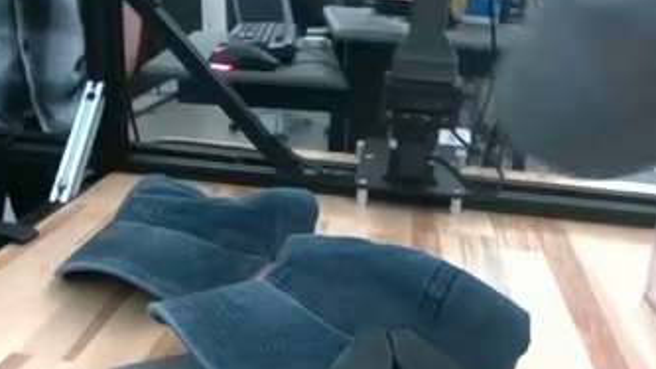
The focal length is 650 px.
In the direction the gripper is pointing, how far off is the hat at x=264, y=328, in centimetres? The approach depth from the fingertips to the hat at x=264, y=328 is about 23 cm.
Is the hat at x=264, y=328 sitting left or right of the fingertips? Aligning the TCP with the hat at x=264, y=328 requires a shift to the left.
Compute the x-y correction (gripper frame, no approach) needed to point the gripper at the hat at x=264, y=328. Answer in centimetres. To center the hat at x=264, y=328 on the tool axis, the gripper moves 5 cm left and 12 cm down.
